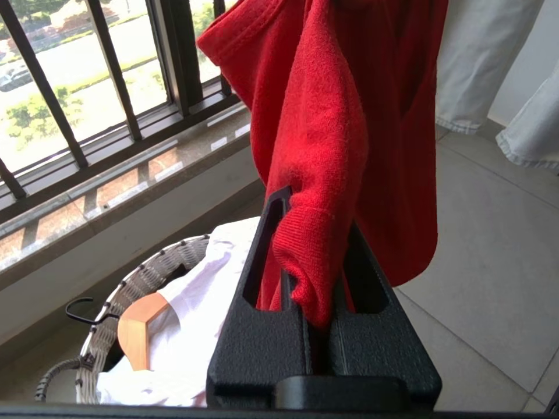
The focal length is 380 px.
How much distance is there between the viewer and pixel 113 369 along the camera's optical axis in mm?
562

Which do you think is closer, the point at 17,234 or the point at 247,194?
the point at 17,234

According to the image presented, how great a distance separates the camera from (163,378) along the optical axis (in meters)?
0.526

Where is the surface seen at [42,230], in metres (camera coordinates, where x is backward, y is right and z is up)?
(-0.758, -0.487, -0.044)

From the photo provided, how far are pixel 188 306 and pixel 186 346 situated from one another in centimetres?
6.2

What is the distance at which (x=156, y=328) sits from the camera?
58.0cm

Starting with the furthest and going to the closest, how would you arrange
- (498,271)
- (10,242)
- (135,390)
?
(498,271) > (10,242) > (135,390)

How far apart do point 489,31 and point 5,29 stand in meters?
0.799

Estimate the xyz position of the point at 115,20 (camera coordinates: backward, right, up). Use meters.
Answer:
(-0.739, -0.325, 0.373)

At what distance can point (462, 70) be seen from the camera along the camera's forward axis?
67.8 centimetres

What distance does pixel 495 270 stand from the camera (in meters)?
1.038

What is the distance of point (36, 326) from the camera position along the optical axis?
811 millimetres

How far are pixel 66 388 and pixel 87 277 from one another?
23.8cm

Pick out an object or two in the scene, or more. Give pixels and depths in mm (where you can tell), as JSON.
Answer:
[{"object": "white shirt", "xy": [194, 291], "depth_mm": 601}, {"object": "garment", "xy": [333, 116]}, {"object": "wooden hanger", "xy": [138, 331]}, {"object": "laundry basket", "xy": [152, 268], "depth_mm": 644}]

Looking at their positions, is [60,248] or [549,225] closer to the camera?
[60,248]

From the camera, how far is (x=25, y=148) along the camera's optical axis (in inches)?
29.01

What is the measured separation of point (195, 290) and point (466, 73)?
1.962 feet

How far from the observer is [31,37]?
2.125 feet
